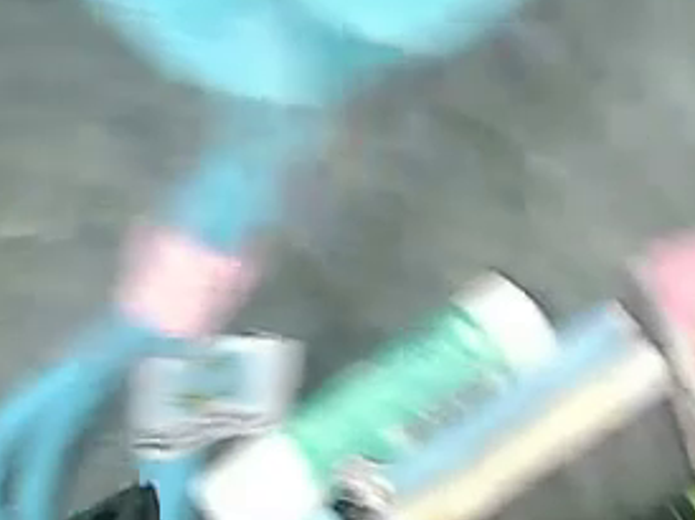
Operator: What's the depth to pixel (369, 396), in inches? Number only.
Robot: 9.7
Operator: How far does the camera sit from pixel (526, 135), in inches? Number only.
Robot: 10.6
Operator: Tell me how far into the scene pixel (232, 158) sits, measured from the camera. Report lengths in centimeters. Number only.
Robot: 25.4
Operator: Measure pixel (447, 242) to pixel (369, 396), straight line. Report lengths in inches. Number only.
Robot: 1.6
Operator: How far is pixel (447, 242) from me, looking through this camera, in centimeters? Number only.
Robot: 26.3
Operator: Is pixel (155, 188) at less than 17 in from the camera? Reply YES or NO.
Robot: YES
